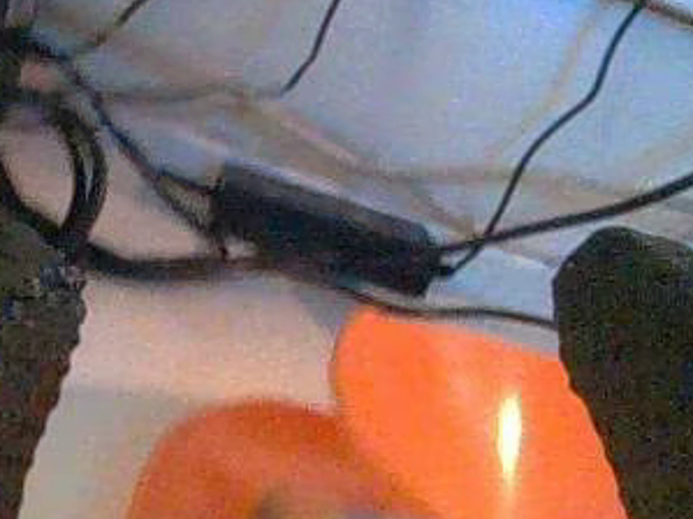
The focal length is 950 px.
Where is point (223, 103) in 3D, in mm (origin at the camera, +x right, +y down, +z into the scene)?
(-76, -95, 565)

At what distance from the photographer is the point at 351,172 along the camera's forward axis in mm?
573

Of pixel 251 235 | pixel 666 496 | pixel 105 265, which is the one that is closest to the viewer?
pixel 666 496

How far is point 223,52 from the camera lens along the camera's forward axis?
562 millimetres

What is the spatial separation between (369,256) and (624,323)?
1.449 ft

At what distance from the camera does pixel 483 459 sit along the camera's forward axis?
29.8cm

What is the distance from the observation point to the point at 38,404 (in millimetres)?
87

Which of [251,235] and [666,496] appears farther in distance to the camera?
[251,235]

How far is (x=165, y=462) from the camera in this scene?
9.97 inches

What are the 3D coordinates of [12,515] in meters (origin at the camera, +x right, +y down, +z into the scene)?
(-0.029, 0.023, 0.080)

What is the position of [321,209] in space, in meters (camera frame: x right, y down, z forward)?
(-0.016, -0.028, 0.534)

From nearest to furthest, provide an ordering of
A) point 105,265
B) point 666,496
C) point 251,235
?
point 666,496 → point 105,265 → point 251,235

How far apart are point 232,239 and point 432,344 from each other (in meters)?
0.24

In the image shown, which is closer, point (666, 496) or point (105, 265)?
point (666, 496)

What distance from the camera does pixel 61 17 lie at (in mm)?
551

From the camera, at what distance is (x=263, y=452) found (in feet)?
0.90

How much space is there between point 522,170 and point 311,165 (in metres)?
0.12

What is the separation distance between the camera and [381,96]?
1.871 feet

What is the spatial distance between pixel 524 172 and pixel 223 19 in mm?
204

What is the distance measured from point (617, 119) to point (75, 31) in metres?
0.33

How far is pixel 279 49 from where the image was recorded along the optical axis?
0.56 meters

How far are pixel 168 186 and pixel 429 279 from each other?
16.2cm
